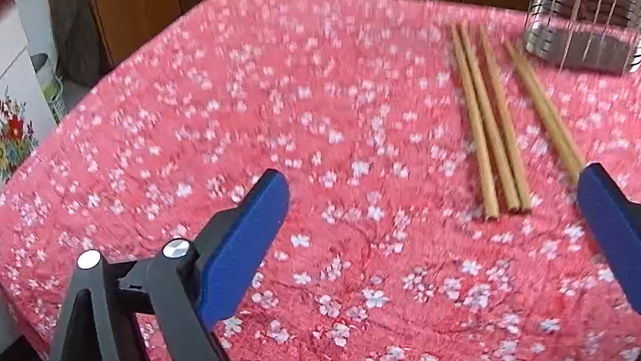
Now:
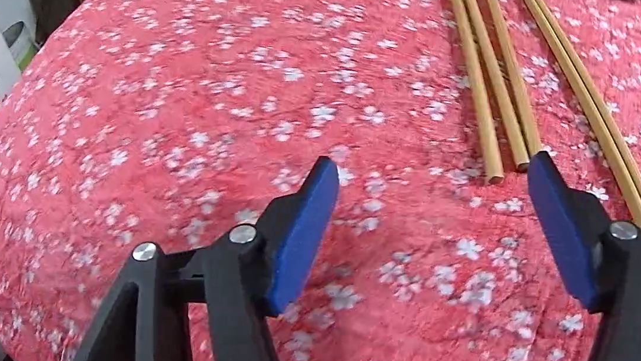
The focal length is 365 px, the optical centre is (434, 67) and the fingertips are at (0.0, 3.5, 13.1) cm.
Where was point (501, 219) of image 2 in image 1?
[496, 247]
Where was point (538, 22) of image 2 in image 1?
[533, 98]
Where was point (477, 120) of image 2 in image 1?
[480, 175]
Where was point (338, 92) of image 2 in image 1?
[372, 151]
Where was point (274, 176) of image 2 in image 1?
[322, 212]
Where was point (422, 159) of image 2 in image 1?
[437, 203]
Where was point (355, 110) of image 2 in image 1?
[385, 166]
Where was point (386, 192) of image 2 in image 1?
[409, 225]
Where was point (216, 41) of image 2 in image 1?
[267, 105]
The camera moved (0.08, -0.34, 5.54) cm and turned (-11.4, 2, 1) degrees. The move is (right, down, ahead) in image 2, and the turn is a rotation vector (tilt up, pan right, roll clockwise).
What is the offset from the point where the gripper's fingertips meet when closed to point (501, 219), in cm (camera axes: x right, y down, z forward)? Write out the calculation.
Match in image 1: (496, 247)
Lens distortion: too large to triangulate
Depth by eye ≈ 14.1 cm
Right of the camera ≈ 2.8 cm
Down from the camera ≈ 6.3 cm
Offset = (right, down, depth) − fingertips = (2.8, 6.3, 14.1) − (0.0, 3.5, 13.1) = (2.8, 2.8, 1.0) cm
Would the fingertips close on that exact spot? no
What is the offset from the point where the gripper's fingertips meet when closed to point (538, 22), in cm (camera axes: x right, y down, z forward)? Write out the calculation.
Match in image 1: (533, 98)
Lens distortion: small
With the camera's turn undone = (533, 98) rotated by (11.4, -2, -1) degrees = (520, 24)
Disparity in x = 520 − 538 = -18 px
Pixels from centre = 520 − 434 = 86 px
Depth = (focal length × move right − pixels from centre × move ahead) ÷ disparity = (365 × 0.08 − 86 × 5.54) ÷ (-18) = (29.2 − 476.44) ÷ (-18) = -447.24 ÷ (-18) = 24.8 cm
Right of the camera ≈ 7.3 cm
Down from the camera ≈ -3.2 cm
Offset = (right, down, depth) − fingertips = (7.3, -3.2, 24.8) − (0.0, 3.5, 13.1) = (7.3, -6.7, 11.7) cm
Would the fingertips close on that exact spot? no
